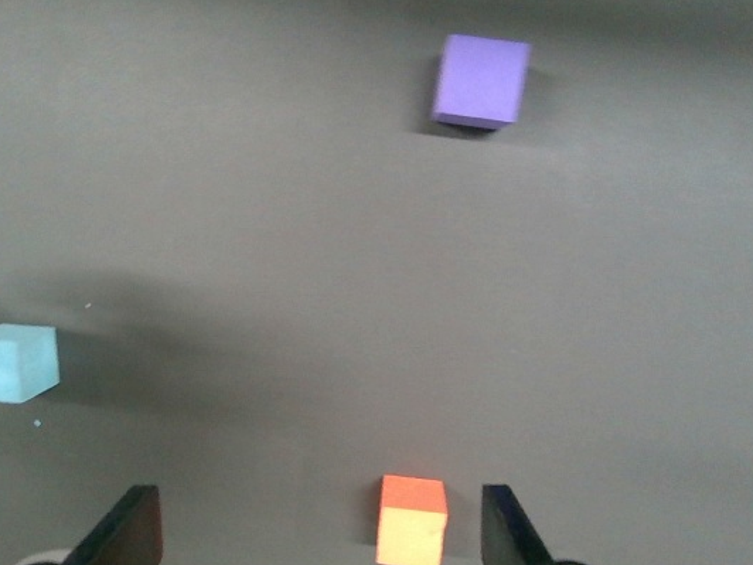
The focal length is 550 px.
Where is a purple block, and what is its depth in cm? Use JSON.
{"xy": [483, 81], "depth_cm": 44.0}
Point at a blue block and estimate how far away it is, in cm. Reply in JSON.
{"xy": [10, 361], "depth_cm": 52.0}
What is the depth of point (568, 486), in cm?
56.4
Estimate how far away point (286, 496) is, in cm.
59.2
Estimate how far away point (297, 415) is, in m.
0.572
